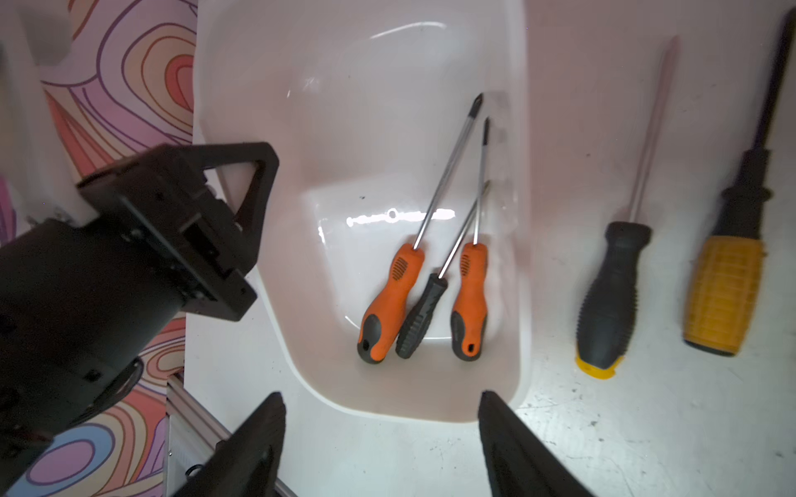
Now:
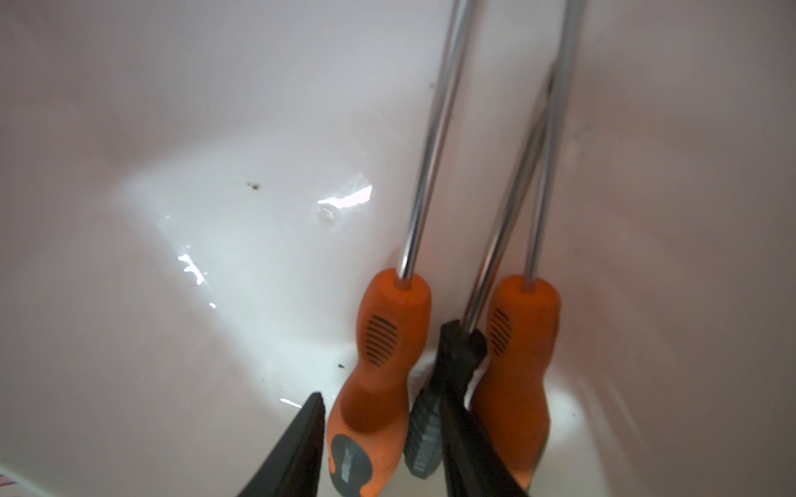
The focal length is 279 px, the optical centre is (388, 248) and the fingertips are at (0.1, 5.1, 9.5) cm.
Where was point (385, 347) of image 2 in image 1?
[401, 271]
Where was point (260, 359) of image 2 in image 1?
[338, 293]
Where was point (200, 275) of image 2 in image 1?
[323, 238]
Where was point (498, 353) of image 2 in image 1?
[464, 274]
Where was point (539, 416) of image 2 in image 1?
[482, 306]
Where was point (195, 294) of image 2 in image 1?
[319, 248]
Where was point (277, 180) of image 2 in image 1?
[373, 196]
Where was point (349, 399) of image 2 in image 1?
[379, 297]
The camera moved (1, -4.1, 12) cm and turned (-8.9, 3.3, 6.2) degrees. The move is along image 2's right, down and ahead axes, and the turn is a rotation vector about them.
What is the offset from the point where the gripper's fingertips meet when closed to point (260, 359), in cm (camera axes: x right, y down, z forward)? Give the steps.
Match in image 1: (338, 293)
Lens distortion: small
With the camera's turn undone = (338, 293) rotated by (8.9, -3.3, -6.2) degrees = (325, 256)
Parallax in y = 256 - 359 = -103 px
Pixels from centre = 256 - 248 = 8 px
Depth = (focal length · move down - pixels from centre · move ahead) / parallax = (279 · (-4.1) - 8 · 12) / (-103) = (-1143.9 - 96) / (-103) = -1239.9 / (-103) = 12.0 cm
Right of the camera ≈ -5.5 cm
Down from the camera ≈ 4.5 cm
Offset = (right, down, depth) - fingertips = (-5.5, 4.5, 12.0) - (0.1, 5.1, 9.5) = (-5.6, -0.6, 2.5) cm
Between the fingers? no
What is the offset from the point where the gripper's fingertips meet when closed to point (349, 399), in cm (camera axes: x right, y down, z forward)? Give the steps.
Match in image 1: (379, 297)
Lens distortion: small
With the camera's turn undone = (379, 297) rotated by (8.9, -3.3, -6.2) degrees = (366, 255)
Parallax in y = 255 - 399 = -144 px
Pixels from centre = 255 - 248 = 7 px
Depth = (focal length · move down - pixels from centre · move ahead) / parallax = (279 · (-4.1) - 7 · 12) / (-144) = (-1143.9 - 84) / (-144) = -1227.9 / (-144) = 8.5 cm
Right of the camera ≈ -1.2 cm
Down from the camera ≈ 4.3 cm
Offset = (right, down, depth) - fingertips = (-1.2, 4.3, 8.5) - (0.1, 5.1, 9.5) = (-1.3, -0.8, -1.0) cm
Between the fingers? maybe
